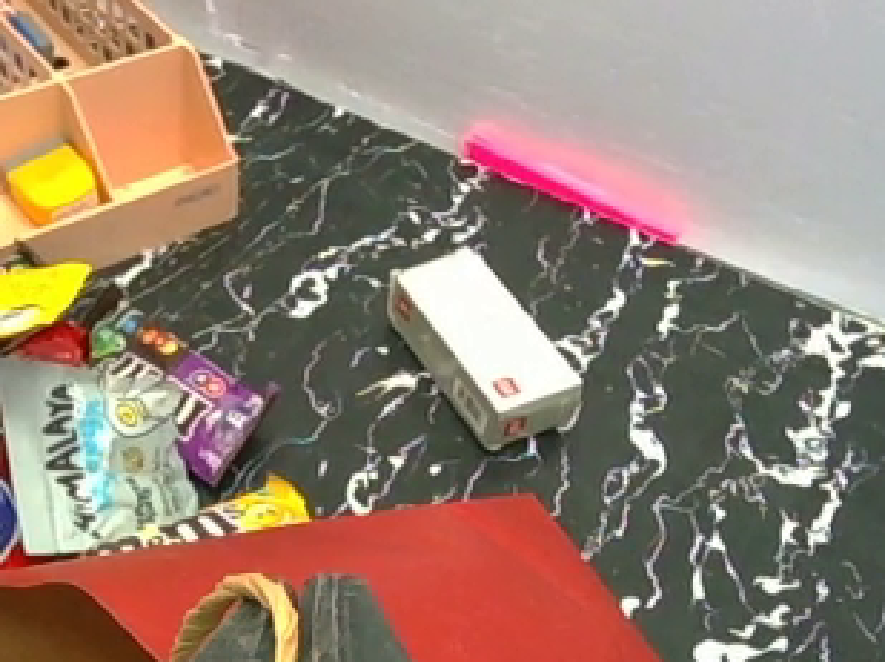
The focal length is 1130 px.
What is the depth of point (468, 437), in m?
0.61
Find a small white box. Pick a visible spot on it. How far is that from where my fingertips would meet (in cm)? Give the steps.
Where the fingertips would meet: at (301, 597), depth ≈ 14.9 cm
Small white box: at (511, 385), depth ≈ 58.9 cm
Forward = object depth - fingertip depth = 58.9 - 14.9 = 44.0 cm
Right of the fingertips ≈ 8.5 cm
Down from the fingertips ≈ -6.1 cm
Straight-line distance = √(forward² + right² + down²) = √(44.0² + 8.5² + (-6.1)²) = 45.2 cm
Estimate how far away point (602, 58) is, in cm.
70.1
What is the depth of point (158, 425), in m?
0.55
